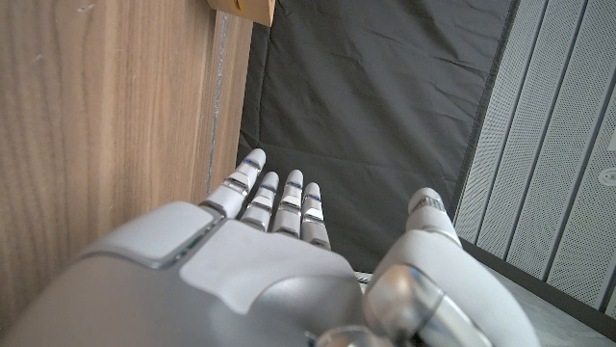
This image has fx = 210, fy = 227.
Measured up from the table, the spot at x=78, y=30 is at 0.0cm.
